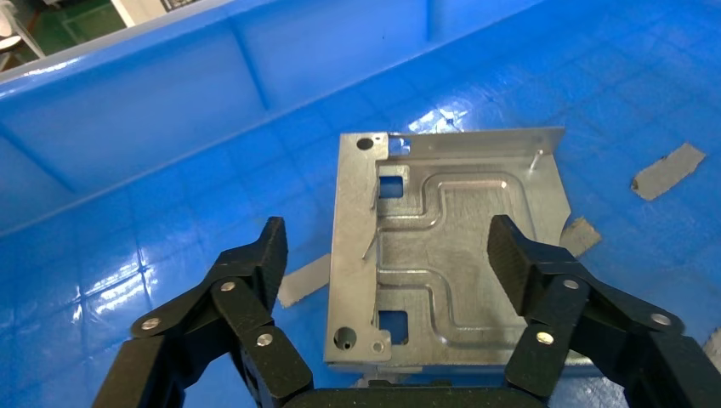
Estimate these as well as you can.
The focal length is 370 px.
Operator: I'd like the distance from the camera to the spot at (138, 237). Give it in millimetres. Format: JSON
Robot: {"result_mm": 272}
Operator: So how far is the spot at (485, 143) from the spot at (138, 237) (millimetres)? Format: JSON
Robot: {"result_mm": 259}
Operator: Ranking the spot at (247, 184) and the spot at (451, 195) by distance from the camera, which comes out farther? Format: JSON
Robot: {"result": "spot at (247, 184)"}
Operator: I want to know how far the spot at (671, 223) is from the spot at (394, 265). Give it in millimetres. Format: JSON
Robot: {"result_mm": 180}
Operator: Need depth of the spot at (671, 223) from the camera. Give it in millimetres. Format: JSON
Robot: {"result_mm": 234}
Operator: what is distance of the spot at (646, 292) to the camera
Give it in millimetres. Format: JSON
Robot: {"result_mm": 212}
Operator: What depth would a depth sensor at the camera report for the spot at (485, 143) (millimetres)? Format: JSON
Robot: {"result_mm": 252}
